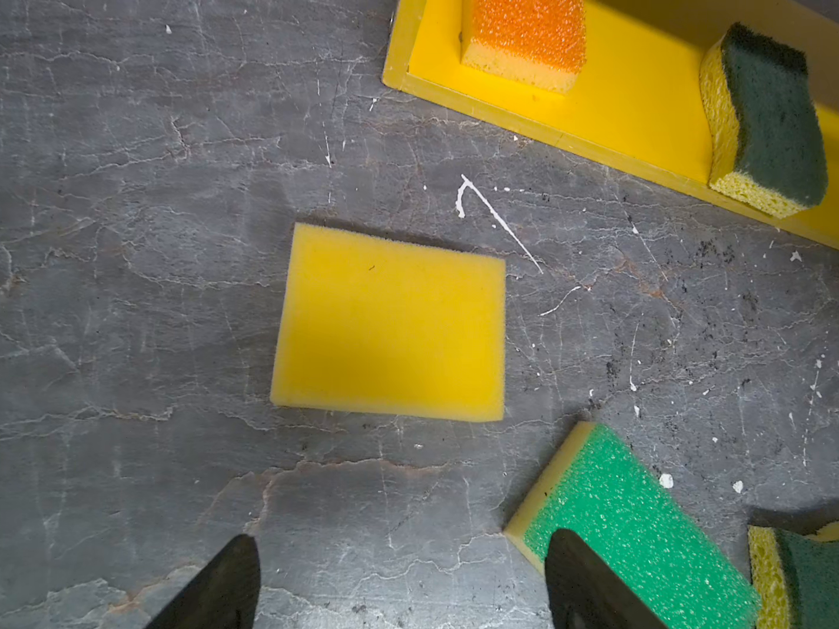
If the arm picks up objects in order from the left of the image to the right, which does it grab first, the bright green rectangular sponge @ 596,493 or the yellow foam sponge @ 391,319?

The yellow foam sponge.

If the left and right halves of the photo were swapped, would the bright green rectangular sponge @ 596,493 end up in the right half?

No.

